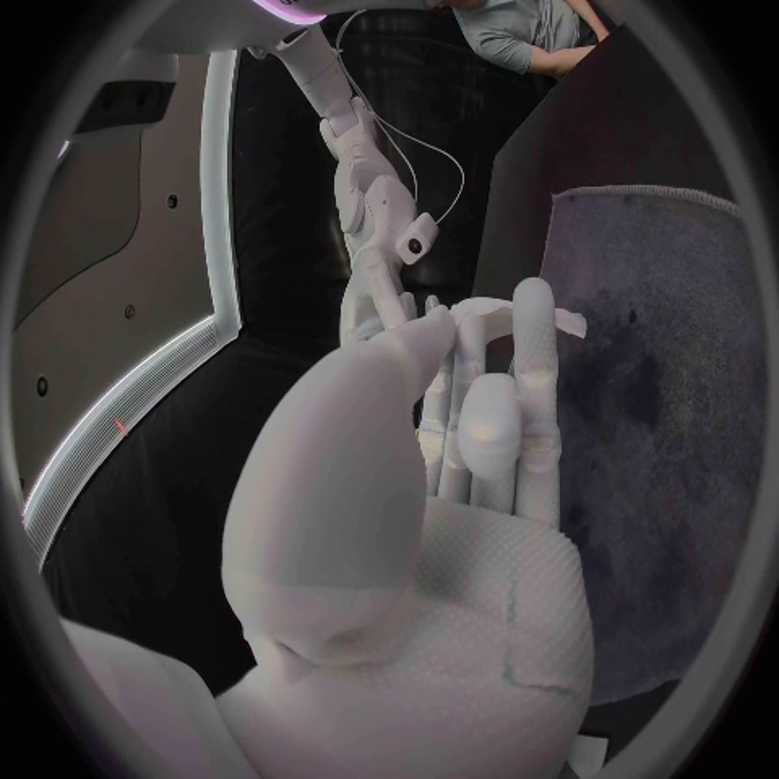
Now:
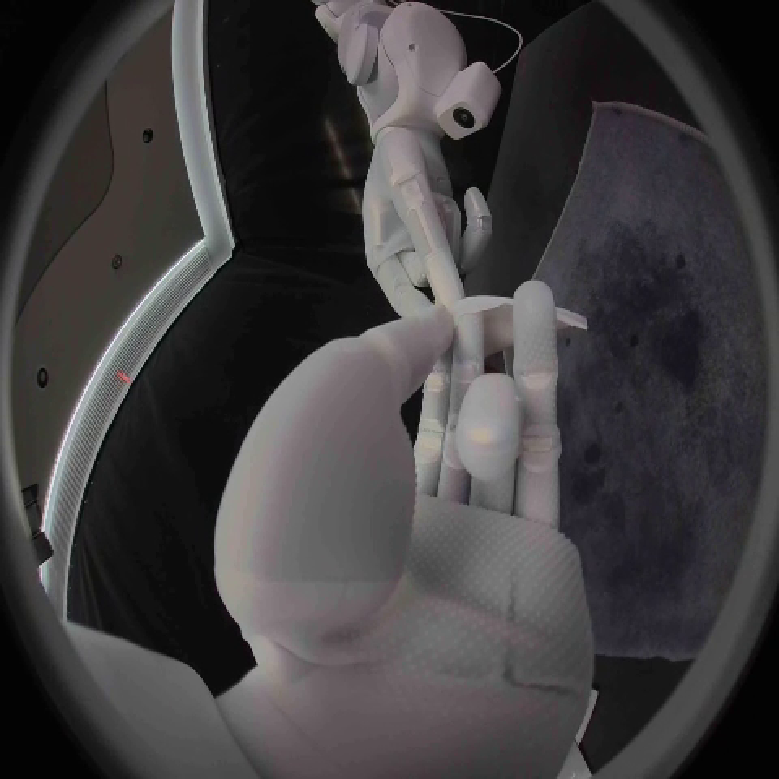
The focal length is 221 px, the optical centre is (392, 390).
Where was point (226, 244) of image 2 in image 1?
[233, 324]
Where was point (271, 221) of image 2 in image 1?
[277, 310]
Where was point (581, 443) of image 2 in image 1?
[564, 508]
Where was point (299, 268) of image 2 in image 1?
[300, 359]
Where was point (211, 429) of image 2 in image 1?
[202, 500]
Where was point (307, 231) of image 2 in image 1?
[310, 324]
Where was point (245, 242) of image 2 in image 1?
[251, 326]
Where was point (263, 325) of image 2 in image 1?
[262, 409]
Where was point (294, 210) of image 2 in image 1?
[299, 303]
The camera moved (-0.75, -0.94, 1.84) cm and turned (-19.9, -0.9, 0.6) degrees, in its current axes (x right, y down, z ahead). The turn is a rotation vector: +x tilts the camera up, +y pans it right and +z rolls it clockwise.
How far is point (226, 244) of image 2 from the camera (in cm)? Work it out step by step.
Same point in image 1: (233, 324)
Lens distortion: too large to triangulate
Depth ≈ 100.7 cm
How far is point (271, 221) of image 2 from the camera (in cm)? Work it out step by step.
Same point in image 1: (277, 310)
Lens distortion: too large to triangulate
Depth ≈ 102.1 cm
